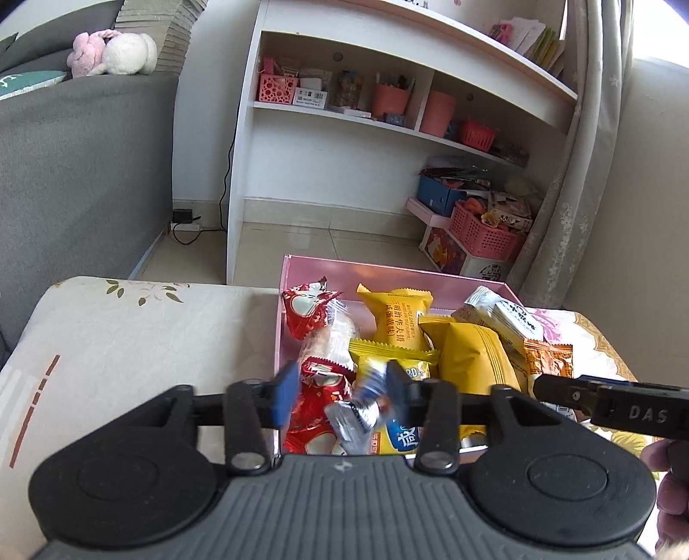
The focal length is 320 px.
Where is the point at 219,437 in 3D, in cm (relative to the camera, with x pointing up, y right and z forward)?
(-9.4, -7.9, 18.2)

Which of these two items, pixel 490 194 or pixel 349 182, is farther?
pixel 349 182

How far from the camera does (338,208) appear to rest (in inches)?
46.12

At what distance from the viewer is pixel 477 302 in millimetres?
244

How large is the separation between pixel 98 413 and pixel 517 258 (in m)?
1.014

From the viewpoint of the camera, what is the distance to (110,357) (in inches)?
7.93

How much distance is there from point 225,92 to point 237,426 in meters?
1.031

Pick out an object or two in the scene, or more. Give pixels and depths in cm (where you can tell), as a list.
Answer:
- floral cloth (129,336): 22.3 cm
- grey sofa (78,172): 35.3 cm
- pink box (388,269): 31.3 cm
- silver-blue wrapped candy (358,414)

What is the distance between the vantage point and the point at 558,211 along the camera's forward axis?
0.702 metres

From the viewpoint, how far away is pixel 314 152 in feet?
3.383

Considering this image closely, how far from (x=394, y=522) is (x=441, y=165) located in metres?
1.209

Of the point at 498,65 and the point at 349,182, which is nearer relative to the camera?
the point at 498,65

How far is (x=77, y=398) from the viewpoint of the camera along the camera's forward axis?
0.538 ft

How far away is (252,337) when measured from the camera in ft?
0.851

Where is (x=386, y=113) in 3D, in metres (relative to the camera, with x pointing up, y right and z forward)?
(0.528, 0.134, 0.834)

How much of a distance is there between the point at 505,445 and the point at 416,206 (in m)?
1.153

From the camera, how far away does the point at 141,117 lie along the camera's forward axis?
533 millimetres

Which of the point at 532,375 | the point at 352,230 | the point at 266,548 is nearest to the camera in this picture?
the point at 266,548
